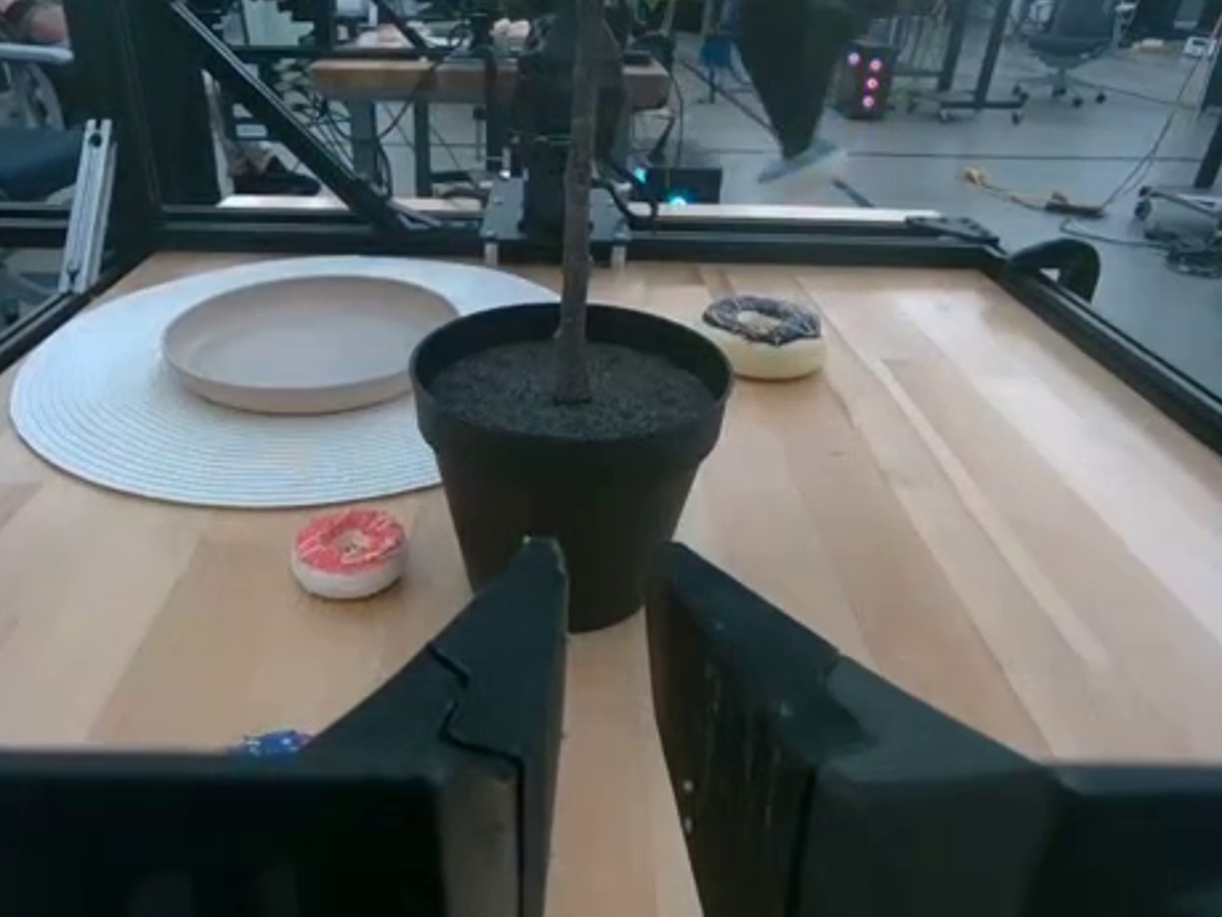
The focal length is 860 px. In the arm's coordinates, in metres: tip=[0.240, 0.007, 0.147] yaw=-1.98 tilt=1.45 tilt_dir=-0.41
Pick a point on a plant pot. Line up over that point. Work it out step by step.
Plant pot: at (591, 493)
Going straight down, the gripper lands: below the image
Error right in the image ≈ 0.010 m
Error up in the image ≈ 0.165 m
Image right, in the arm's axes = (cos(yaw), sin(yaw)) = (cos(-1.98), sin(-1.98)) = (-0.398, -0.917)
Image up, in the arm's axes = (-sin(yaw), cos(yaw)) = (0.917, -0.398)
Move = error right * image right + error up * image up = 0.010 * (-0.398, -0.917) + 0.165 * (0.917, -0.398) = (0.147, -0.075) m
Goal = tip + move = (0.240, 0.007) + (0.147, -0.075) = (0.387, -0.068) m
Length of the move = sqrt(0.147^2 + (-0.075)^2) = 0.165 m
Lined up already (within 0.02 m)? 0.165 >= 0.02, so no
